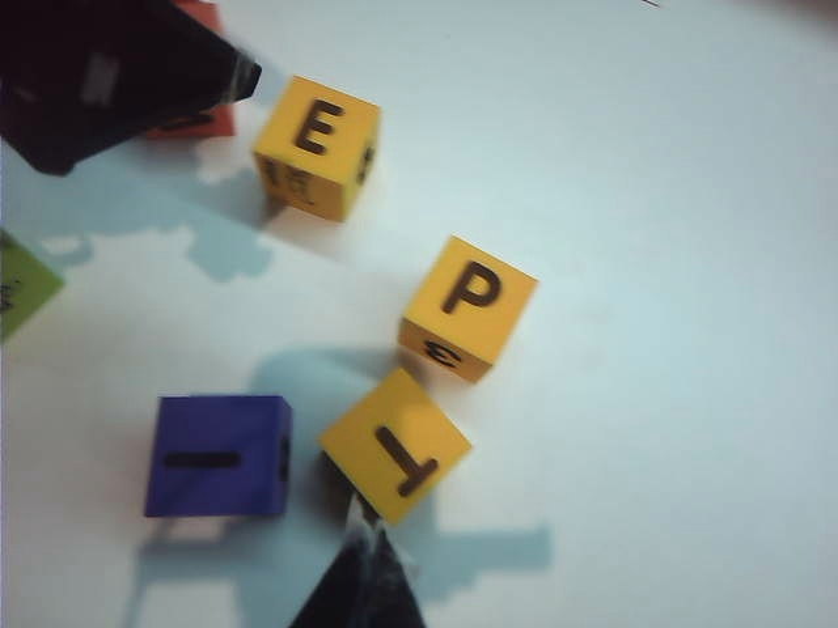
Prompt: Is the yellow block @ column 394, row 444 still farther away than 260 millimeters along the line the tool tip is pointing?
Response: no

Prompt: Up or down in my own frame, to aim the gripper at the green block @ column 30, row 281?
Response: down

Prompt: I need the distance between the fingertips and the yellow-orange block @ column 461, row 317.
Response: approximately 193 millimeters

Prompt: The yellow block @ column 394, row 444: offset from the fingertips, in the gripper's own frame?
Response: left by 8 millimeters, down by 105 millimeters, forward by 131 millimeters

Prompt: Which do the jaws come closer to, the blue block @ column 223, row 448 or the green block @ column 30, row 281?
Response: the blue block

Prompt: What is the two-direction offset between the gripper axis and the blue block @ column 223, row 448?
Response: left by 80 millimeters, down by 101 millimeters

